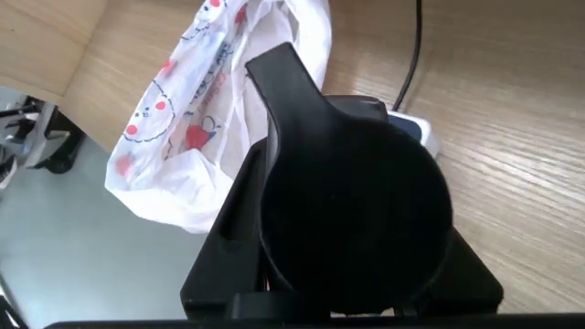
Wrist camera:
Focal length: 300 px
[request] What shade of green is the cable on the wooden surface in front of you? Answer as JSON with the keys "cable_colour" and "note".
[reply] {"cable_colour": "black", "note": "The cable is not green."}
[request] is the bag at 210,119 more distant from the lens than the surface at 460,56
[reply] Yes
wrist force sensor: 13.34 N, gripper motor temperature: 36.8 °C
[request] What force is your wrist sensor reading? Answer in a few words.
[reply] 13.34 N
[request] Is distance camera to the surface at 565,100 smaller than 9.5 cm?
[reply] No
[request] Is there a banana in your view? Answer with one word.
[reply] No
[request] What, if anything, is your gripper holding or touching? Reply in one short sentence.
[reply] I can't tell, because a large black rounded shape blocks the view of my gripper's fingers.
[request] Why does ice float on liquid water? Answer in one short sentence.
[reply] Ice floats because it is less dense than liquid water.
